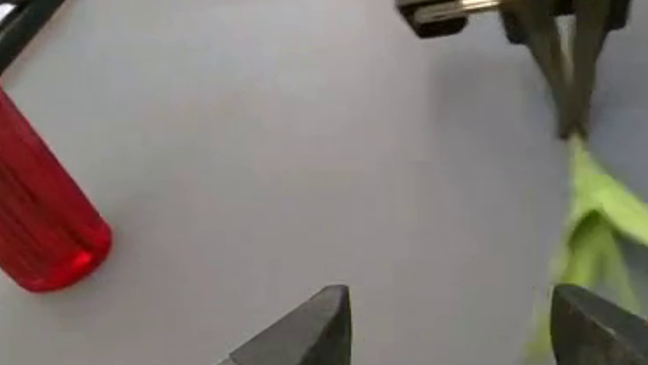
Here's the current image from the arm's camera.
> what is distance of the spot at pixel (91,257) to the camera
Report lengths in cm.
About 31 cm
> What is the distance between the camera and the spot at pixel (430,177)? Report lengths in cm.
About 30 cm
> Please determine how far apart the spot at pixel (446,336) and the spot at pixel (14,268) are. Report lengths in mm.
About 214 mm
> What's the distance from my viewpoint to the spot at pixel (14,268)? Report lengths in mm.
About 297 mm
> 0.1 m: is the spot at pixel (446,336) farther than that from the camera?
Yes
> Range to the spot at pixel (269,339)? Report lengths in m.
About 0.08 m
